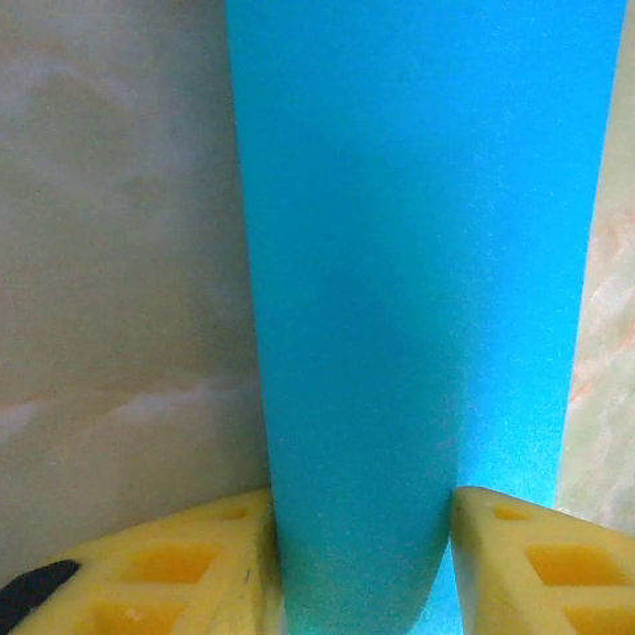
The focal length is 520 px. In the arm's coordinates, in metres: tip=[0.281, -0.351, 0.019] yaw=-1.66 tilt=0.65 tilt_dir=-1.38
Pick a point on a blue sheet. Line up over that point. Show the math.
Blue sheet: at (416, 265)
Spot straight below the gripper: (368, 479)
Error right in the picture ≈ 0.001 m
Error up in the picture ≈ 0.042 m
Picture right, in the arm's axes = (cos(yaw), sin(yaw)) = (cos(-1.66), sin(-1.66)) = (-0.089, -0.996)
Picture up, in the arm's axes = (-sin(yaw), cos(yaw)) = (0.996, -0.089)
Move = error right × picture right + error up × picture up = 0.001 × (-0.089, -0.996) + 0.042 × (0.996, -0.089) = (0.042, -0.005) m
Target = tip + move = (0.281, -0.351) + (0.042, -0.005) = (0.323, -0.356) m
Length of the move = √(0.042² + (-0.005)²) = 0.042 m
Already lined up (within 0.02 m)? 0.042 ≥ 0.02, so no
